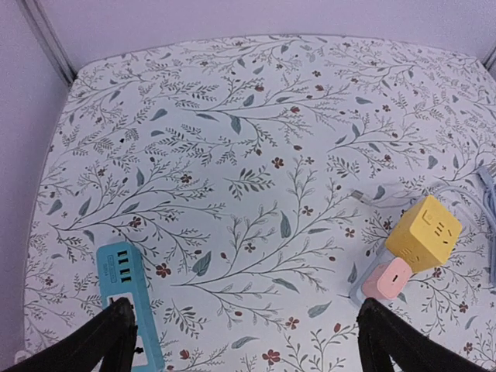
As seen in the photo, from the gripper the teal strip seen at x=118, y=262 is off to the left.
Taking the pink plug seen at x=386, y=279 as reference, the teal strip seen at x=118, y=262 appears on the left side in the photo.
